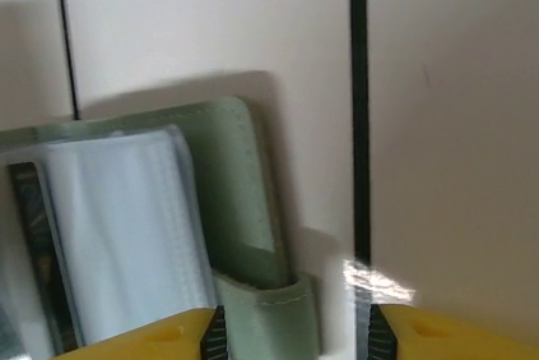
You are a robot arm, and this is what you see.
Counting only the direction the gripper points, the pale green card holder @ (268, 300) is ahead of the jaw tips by 0.5in.
